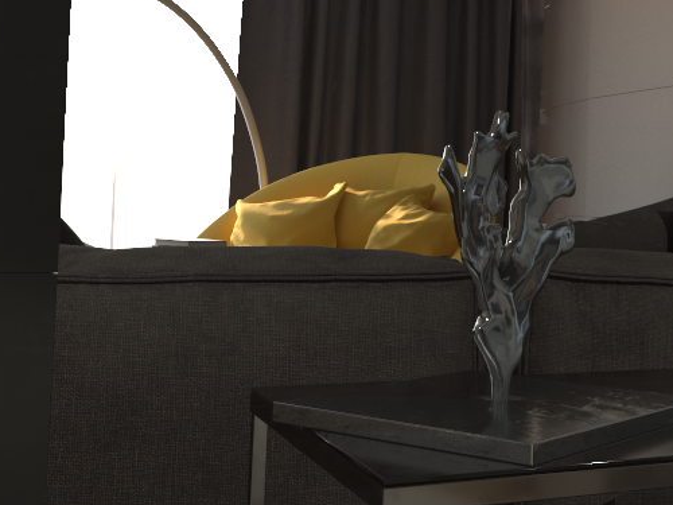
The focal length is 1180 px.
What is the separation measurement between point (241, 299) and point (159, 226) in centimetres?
590

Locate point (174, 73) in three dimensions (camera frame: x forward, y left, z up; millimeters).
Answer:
(7369, 951, 1078)

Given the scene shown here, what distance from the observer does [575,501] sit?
1573mm

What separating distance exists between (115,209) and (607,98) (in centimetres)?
292

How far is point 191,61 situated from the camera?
733cm

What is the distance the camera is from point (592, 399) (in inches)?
43.9

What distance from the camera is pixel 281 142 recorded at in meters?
7.19

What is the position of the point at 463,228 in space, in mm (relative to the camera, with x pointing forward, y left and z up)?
(1073, -113, 21)

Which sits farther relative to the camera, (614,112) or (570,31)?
(570,31)

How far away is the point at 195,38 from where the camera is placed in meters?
7.32

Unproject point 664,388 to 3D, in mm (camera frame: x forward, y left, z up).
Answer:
(1290, -359, -154)

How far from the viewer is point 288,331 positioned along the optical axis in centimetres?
154

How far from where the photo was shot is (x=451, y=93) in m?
7.71

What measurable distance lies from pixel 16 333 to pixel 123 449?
0.38 metres

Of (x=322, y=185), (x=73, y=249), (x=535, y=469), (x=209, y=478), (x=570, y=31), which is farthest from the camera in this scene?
(x=570, y=31)

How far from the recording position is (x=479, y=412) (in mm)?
1047

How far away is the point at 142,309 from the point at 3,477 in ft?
1.30

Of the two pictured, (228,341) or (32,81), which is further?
(228,341)

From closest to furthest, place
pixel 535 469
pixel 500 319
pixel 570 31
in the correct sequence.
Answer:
pixel 535 469
pixel 500 319
pixel 570 31

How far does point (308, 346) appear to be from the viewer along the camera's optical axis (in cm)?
154

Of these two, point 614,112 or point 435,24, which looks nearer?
point 614,112

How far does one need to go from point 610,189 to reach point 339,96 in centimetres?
182

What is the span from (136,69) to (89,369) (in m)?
5.98
